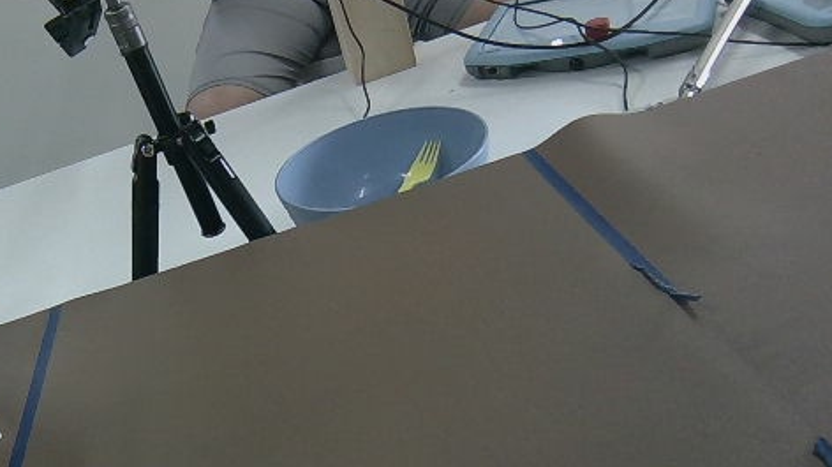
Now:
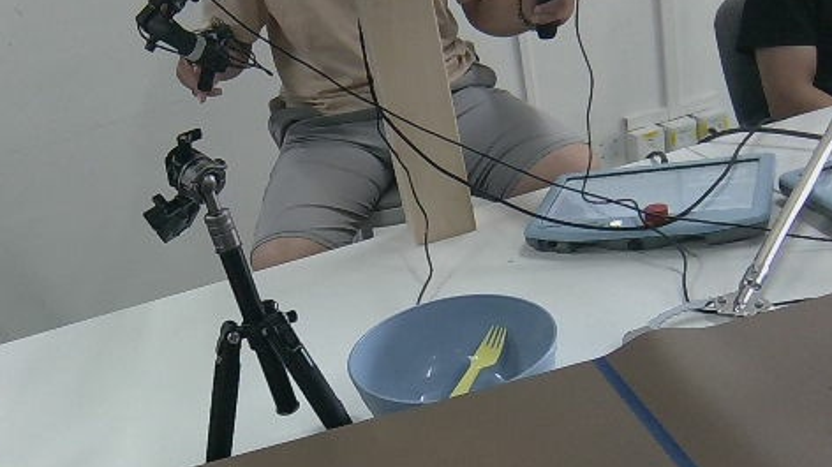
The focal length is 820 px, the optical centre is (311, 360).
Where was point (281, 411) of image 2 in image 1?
[206, 233]
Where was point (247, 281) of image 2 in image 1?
[159, 91]
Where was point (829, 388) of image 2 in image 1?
[757, 153]
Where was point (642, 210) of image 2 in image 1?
[583, 24]
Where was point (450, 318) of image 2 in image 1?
[382, 134]
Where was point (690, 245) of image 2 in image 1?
[633, 61]
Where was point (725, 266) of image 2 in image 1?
[667, 77]
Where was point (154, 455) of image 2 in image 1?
hidden
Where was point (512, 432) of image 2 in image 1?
[437, 223]
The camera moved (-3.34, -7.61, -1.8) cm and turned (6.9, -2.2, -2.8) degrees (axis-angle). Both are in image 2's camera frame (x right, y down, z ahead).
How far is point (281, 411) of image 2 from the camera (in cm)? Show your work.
Same point in image 1: (206, 233)
Lens distortion: small
Without the rotation = (206, 233) rotated by (-6.9, 2.2, 2.8) degrees = (243, 329)
Parallax in y = 329 - 411 = -82 px
Pixels from centre = 329 - 360 = -31 px
Depth = (focal length * move down - pixels from centre * move ahead) / parallax = (820 * (-7.61) - (-31) * (-1.8)) / (-82) = (-6240.2 - 55.8) / (-82) = -6296 / (-82) = 76.8 cm
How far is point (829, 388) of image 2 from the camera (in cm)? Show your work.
Same point in image 1: (757, 153)
Lens distortion: small
Without the rotation = (757, 153) rotated by (-6.9, 2.2, 2.8) degrees = (796, 275)
Parallax in y = 275 - 388 = -113 px
Pixels from centre = 275 - 360 = -85 px
Depth = (focal length * move down - pixels from centre * move ahead) / parallax = (820 * (-7.61) - (-85) * (-1.8)) / (-113) = (-6240.2 - 153) / (-113) = -6393.2 / (-113) = 56.6 cm
